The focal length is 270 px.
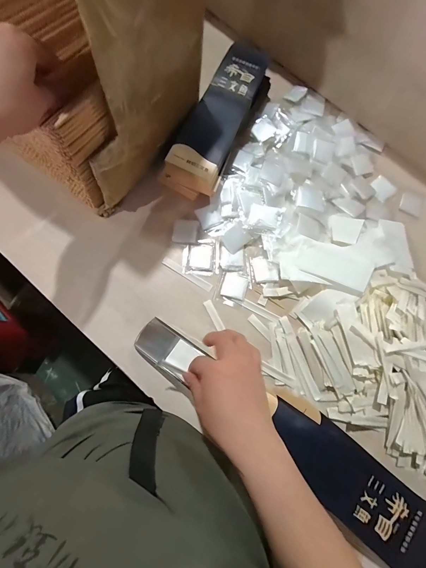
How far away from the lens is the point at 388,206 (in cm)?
49.1

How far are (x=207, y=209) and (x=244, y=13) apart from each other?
0.442 meters

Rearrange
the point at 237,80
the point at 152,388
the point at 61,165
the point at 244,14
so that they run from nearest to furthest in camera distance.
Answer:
the point at 61,165 → the point at 152,388 → the point at 237,80 → the point at 244,14

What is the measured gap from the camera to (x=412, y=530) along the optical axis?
1.023ft

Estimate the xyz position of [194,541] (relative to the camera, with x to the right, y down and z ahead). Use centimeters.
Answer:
(-1.5, 20.8, 22.2)

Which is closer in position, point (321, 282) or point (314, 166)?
point (321, 282)

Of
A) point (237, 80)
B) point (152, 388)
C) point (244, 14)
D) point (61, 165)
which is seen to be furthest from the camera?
point (244, 14)

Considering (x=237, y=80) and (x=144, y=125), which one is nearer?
(x=144, y=125)

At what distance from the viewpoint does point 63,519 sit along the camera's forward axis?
18.4 centimetres

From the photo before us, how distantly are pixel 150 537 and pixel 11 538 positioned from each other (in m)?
0.092

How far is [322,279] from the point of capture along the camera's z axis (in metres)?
0.416

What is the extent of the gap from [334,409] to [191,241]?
0.334 m

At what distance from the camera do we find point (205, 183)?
1.389 ft

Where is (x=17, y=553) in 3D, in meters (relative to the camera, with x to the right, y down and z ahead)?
(-0.114, 0.157, 0.159)

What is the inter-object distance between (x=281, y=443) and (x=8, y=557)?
0.219m

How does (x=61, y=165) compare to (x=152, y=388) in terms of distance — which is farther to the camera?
(x=152, y=388)

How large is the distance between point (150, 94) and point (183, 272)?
0.245 m

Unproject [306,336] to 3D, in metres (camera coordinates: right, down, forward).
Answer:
(0.142, 0.079, 0.413)

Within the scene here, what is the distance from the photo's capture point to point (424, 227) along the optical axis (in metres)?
0.487

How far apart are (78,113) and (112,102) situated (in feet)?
0.126

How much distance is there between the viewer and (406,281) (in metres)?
0.431

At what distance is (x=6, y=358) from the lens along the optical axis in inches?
32.95

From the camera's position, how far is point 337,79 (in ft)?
1.659
